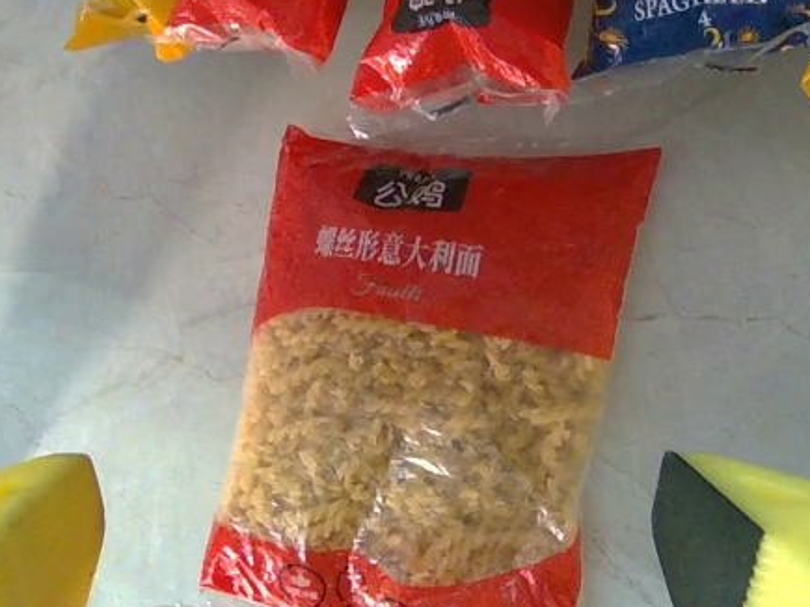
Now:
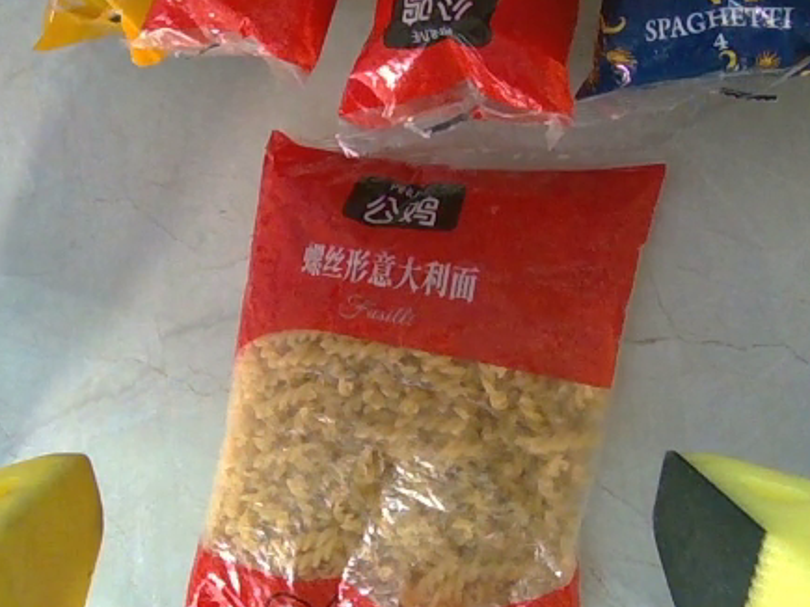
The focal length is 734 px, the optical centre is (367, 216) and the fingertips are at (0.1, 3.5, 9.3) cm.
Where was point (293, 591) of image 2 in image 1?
[304, 561]
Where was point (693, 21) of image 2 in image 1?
[678, 0]
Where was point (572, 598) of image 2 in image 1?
[574, 561]
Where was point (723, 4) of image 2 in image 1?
out of view
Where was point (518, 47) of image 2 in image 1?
[516, 28]
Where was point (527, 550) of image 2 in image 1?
[531, 516]
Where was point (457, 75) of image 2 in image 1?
[460, 57]
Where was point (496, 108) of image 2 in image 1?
[497, 89]
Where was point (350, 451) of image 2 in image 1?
[360, 423]
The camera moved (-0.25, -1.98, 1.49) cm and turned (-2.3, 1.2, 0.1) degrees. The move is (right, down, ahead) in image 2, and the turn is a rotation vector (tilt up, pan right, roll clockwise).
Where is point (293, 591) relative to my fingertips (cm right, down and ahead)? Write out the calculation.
Same point in image 1: (304, 561)
Lens distortion: small
With the camera's turn undone = (304, 561) rotated by (2.3, -1.2, -0.1) degrees = (290, 526)
Shift in y = 526 - 591 = -65 px
Pixels from centre = 526 - 216 = 310 px
Depth = (focal length * move down - pixels from centre * move ahead) / shift = (734 * (-1.98) - 310 * 1.49) / (-65) = (-1453.32 - 461.9) / (-65) = -1915.22 / (-65) = 29.5 cm
Right of the camera = (x - centre x) * depth / focal length = (293 - 367) * 29.5 / 734 = -3.0 cm
Down from the camera = (y - centre y) * depth / focal length = (591 - 216) * 29.5 / 734 = 15.1 cm
From the fingertips = (right, down, depth) - fingertips = (-3.0, 15.1, 29.5) - (0.1, 3.5, 9.3) = (-3.1, 11.6, 20.2) cm
Is that point where the fingertips would close? no
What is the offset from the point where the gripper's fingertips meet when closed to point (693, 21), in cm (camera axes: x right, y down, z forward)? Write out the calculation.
Same point in image 1: (678, 0)
Lens distortion: small
With the camera's turn undone = (678, 0) rotated by (2.3, -1.2, -0.1) degrees = (663, -31)
Shift in y = -31 - 21 = -52 px
Pixels from centre = -31 - 216 = -247 px
Depth = (focal length * move down - pixels from centre * move ahead) / shift = (734 * (-1.98) - (-247) * 1.49) / (-52) = (-1453.32 - (-368.03)) / (-52) = -1085.29 / (-52) = 20.9 cm
Right of the camera = (x - centre x) * depth / focal length = (693 - 367) * 20.9 / 734 = 9.3 cm
Down from the camera = (y - centre y) * depth / focal length = (21 - 216) * 20.9 / 734 = -5.6 cm
From the fingertips = (right, down, depth) - fingertips = (9.3, -5.6, 20.9) - (0.1, 3.5, 9.3) = (9.2, -9.1, 11.6) cm
Is that point where the fingertips would close? no
